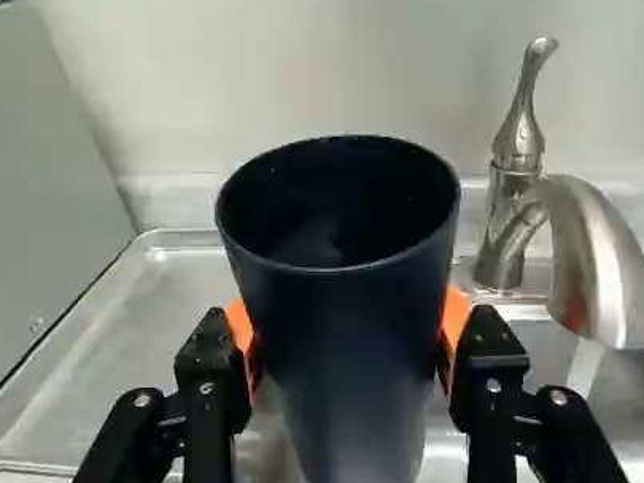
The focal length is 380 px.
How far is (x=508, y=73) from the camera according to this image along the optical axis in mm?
408

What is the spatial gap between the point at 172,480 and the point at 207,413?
0.254m

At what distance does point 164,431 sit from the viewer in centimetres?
12.2

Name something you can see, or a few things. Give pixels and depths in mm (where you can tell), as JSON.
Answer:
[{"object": "faucet", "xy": [595, 262], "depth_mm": 187}, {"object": "metal tray", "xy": [102, 340], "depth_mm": 454}, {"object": "dark blue cup", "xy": [341, 304]}]

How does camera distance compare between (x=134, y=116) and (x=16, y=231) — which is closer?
(x=16, y=231)

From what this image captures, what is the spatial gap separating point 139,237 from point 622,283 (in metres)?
0.565

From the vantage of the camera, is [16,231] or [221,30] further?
[221,30]

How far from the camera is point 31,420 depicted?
15.00 inches

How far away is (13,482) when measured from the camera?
1.087 feet

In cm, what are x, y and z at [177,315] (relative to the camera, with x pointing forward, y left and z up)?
(47.5, 17.2, -8.8)

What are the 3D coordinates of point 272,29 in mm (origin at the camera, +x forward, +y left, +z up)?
(426, 56, 242)

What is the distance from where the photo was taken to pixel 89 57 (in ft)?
1.587

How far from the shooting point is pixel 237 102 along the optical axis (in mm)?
485

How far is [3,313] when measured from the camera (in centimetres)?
37.9

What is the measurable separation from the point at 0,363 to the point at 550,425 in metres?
0.458

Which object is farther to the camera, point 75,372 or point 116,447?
point 75,372

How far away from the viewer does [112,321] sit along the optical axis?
0.477m

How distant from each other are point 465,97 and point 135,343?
0.469 meters
